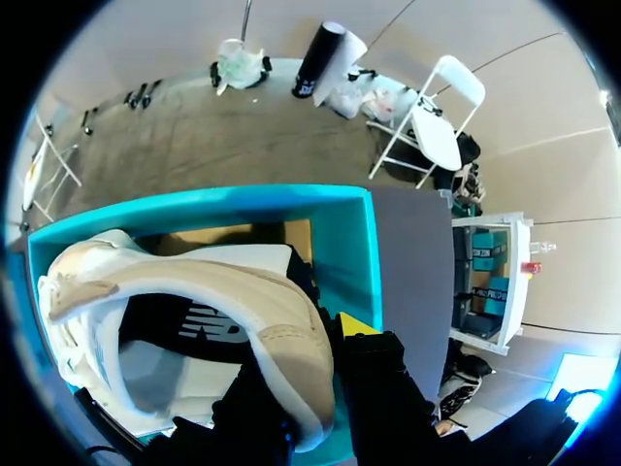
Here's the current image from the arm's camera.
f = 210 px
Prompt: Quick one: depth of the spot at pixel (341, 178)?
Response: 114.5 centimetres

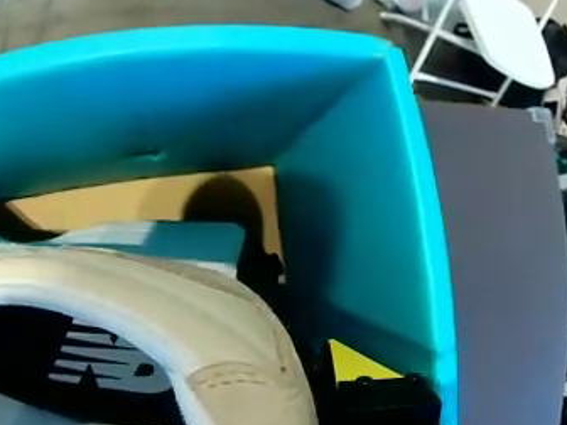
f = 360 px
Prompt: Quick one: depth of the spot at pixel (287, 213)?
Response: 19.2 centimetres

